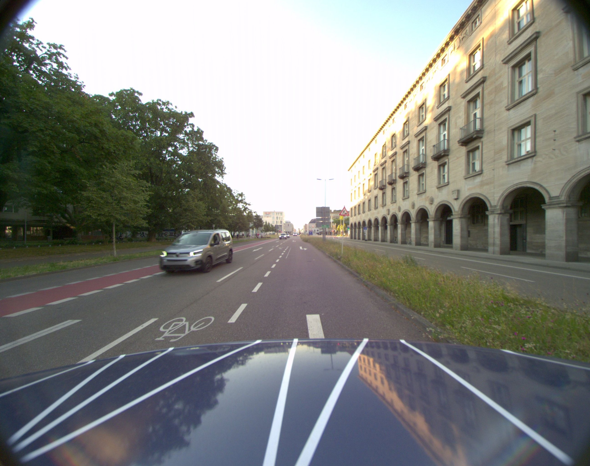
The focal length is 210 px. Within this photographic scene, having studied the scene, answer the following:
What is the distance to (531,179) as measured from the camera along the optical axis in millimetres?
13015

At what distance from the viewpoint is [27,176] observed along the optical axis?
1055 centimetres

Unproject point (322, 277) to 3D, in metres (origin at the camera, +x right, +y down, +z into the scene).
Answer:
(0.97, 1.57, 7.71)

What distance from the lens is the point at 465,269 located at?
32.6 feet

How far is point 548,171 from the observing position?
1213 centimetres

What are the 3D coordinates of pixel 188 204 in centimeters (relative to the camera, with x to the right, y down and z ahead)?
(-1386, -395, 2678)

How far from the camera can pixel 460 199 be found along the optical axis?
18.7m

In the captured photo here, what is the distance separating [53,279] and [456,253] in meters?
25.3

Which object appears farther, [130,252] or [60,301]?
[130,252]

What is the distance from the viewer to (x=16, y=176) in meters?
10.1

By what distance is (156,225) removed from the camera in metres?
27.0

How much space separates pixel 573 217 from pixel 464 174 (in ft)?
23.3

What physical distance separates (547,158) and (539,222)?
6.06 meters

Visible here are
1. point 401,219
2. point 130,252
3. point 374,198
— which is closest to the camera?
point 130,252

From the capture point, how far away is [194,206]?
2387cm

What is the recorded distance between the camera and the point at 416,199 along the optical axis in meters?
25.8

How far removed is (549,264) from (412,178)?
17910mm

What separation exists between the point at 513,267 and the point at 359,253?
789cm

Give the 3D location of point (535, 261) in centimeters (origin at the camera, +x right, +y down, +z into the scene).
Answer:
(1422, 157, 1231)

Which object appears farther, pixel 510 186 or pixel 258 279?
pixel 510 186

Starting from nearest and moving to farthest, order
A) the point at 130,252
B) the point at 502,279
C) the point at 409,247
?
1. the point at 502,279
2. the point at 130,252
3. the point at 409,247

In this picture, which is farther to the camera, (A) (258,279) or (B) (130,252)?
(B) (130,252)

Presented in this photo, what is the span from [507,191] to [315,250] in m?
14.5
